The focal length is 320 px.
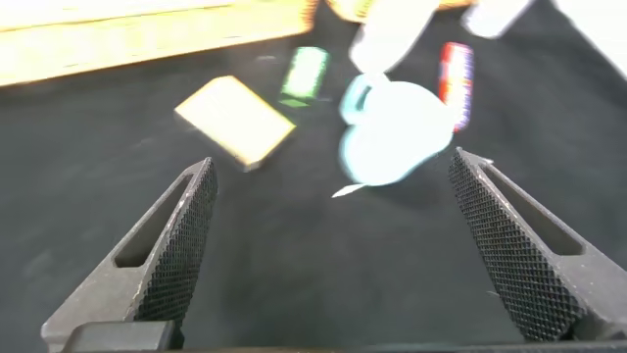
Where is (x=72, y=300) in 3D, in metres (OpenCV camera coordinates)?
(-0.051, 0.027, 0.067)

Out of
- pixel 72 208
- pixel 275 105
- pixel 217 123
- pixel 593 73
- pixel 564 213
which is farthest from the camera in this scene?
pixel 593 73

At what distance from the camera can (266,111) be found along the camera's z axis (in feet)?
1.132

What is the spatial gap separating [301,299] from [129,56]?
30.8 cm

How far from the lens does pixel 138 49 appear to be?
33.8 cm

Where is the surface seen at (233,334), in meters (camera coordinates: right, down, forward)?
(-0.059, 0.127, 0.251)

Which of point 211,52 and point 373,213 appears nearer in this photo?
point 373,213

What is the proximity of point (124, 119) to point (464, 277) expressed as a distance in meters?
0.389

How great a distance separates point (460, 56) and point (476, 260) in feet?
0.980

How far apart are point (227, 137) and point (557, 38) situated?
69.1 cm

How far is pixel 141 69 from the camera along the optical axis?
34.5 centimetres

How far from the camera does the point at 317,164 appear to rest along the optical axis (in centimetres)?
34.7

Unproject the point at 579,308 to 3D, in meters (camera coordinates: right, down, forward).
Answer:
(0.056, 0.027, 0.065)

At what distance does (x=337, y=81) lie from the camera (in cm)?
41.1

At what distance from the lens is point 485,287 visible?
1.109ft

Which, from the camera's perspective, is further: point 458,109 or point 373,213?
point 458,109

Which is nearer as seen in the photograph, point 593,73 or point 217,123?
point 217,123

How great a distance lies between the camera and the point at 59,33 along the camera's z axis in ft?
0.935

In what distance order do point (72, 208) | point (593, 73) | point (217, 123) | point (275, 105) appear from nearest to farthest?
point (72, 208) → point (217, 123) → point (275, 105) → point (593, 73)

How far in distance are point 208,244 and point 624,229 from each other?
1.811 ft

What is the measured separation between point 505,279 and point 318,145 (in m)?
0.280

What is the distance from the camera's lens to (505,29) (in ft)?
1.897

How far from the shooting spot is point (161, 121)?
1.066 ft
